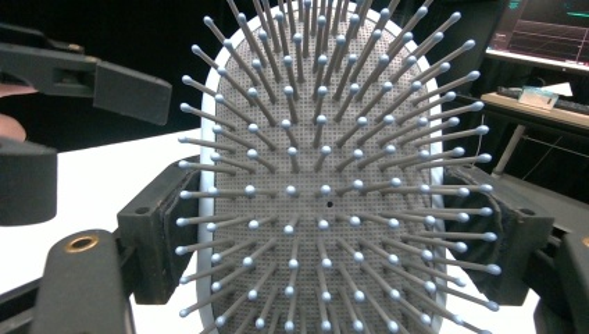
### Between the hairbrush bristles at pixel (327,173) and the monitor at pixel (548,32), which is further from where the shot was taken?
The monitor

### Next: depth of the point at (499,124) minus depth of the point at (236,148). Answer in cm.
Approximately 131.9 cm

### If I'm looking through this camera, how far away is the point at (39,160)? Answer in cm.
Approximately 7.6 cm

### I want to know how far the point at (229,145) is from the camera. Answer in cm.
Approximately 8.0 cm

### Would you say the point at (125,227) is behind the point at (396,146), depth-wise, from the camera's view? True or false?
False

